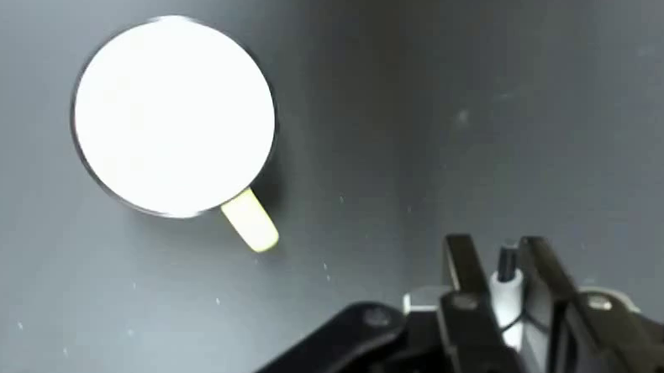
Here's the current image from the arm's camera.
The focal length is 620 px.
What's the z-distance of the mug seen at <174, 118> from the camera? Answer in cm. Looks like 30.2 centimeters.
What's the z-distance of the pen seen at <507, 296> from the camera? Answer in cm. Looks like 15.9 centimeters.
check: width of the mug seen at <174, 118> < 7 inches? yes
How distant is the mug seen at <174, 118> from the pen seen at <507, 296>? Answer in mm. Best guess: 208 millimeters.
